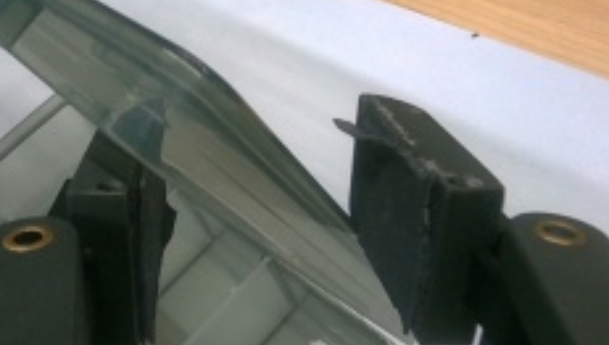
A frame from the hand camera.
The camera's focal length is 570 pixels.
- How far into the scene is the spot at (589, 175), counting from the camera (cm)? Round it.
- 23 centimeters
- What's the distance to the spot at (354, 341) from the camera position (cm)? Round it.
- 21 centimeters
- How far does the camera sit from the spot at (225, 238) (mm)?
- 244 millimeters
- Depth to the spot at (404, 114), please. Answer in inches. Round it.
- 4 inches
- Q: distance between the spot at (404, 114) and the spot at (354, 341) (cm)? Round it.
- 12 centimeters
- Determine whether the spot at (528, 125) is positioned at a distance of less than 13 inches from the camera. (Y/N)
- Y
